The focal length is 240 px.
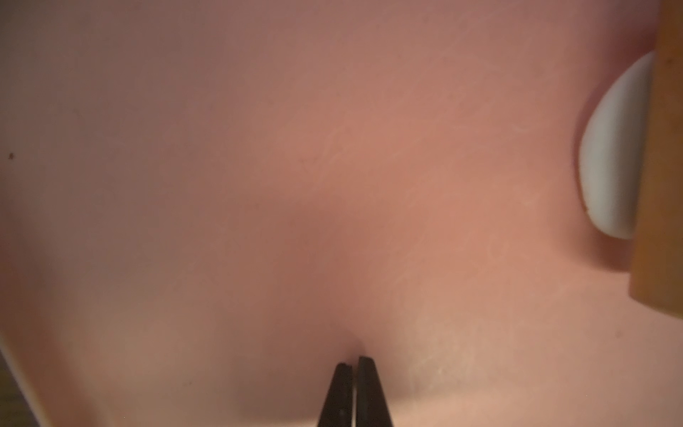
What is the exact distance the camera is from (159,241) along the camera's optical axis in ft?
0.316

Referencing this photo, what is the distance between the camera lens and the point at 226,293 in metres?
0.100

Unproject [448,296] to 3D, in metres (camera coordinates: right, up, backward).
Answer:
(0.044, -0.029, -0.097)

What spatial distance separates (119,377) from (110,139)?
0.094m

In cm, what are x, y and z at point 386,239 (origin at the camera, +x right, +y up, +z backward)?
(1.8, -0.7, -9.4)

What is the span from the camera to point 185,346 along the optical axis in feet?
0.337

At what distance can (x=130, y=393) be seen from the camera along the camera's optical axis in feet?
0.341

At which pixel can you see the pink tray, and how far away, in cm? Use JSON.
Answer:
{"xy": [259, 185], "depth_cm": 9.3}

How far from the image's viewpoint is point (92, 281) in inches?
3.84

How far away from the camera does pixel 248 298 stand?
0.100 meters

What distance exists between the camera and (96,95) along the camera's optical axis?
0.285 ft

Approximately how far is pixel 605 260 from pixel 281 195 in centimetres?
12.5

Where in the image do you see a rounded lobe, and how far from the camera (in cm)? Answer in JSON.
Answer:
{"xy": [613, 155], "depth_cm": 8.0}

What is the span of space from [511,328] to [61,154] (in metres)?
0.186

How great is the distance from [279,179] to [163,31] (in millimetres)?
62

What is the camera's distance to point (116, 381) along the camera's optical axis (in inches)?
4.07
